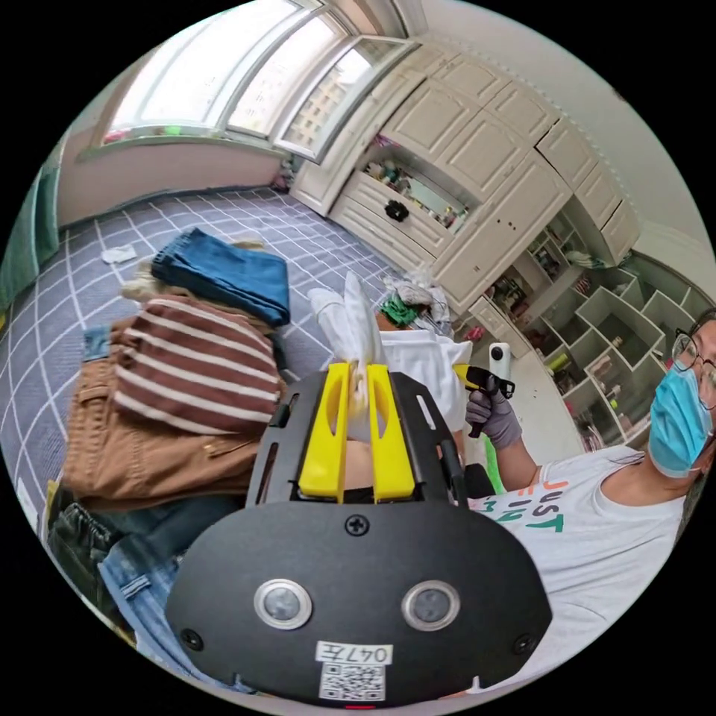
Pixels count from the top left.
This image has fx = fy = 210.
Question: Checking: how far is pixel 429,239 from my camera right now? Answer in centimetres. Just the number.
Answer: 206

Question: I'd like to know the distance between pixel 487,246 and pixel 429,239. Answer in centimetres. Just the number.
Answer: 67

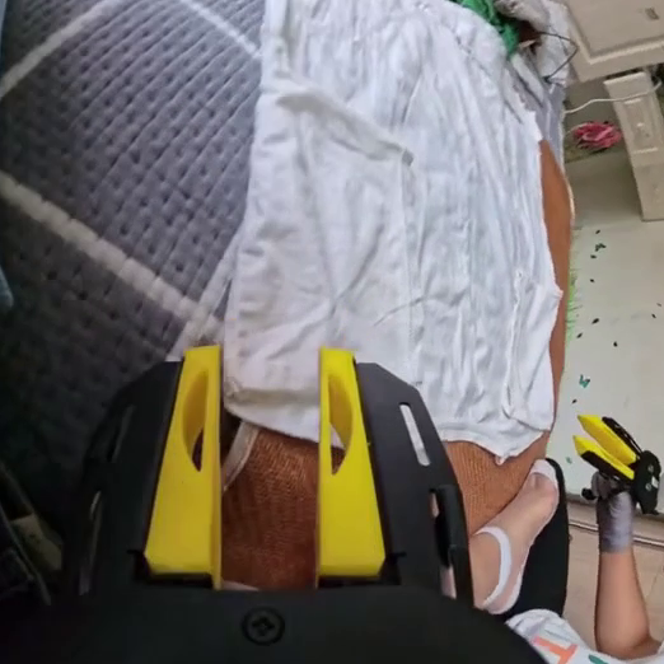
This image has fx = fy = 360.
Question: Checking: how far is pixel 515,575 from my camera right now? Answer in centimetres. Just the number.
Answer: 53

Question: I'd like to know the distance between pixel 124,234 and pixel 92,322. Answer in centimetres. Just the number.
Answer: 6

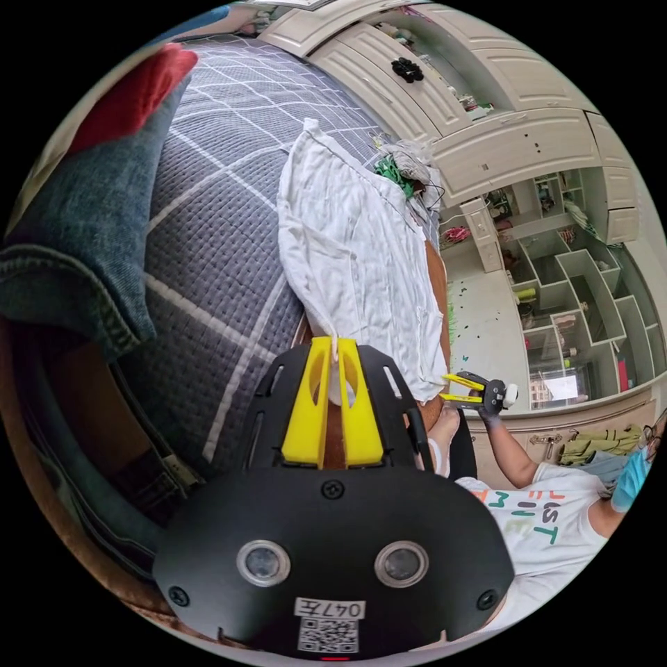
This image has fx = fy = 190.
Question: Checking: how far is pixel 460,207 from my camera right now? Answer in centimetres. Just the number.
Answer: 149

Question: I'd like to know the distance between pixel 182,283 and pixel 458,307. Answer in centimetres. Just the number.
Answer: 288

